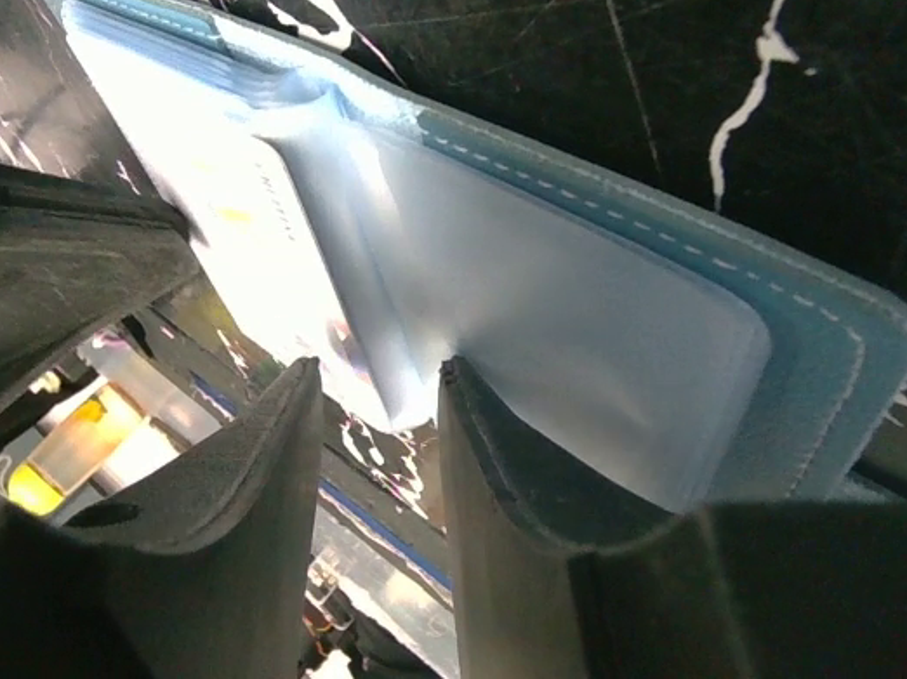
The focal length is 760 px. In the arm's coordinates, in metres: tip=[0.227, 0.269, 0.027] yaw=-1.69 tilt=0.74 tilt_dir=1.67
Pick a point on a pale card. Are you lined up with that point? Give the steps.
Pale card: at (249, 193)
Spot straight below the gripper: (381, 362)
Gap right in the picture ≈ -0.028 m
Gap up in the picture ≈ 0.034 m
Picture right, in the arm's axes = (cos(yaw), sin(yaw)) = (cos(-1.69), sin(-1.69)) = (-0.119, -0.993)
Picture up, in the arm's axes = (-sin(yaw), cos(yaw)) = (0.993, -0.119)
Move = gap right · picture right + gap up · picture up = -0.028 · (-0.119, -0.993) + 0.034 · (0.993, -0.119) = (0.037, 0.024) m
Target = tip + move = (0.227, 0.269) + (0.037, 0.024) = (0.264, 0.293) m
Distance to move = √(0.037² + 0.024²) = 0.044 m
Lined up (within 0.02 m)? 0.044 ≥ 0.02, so no
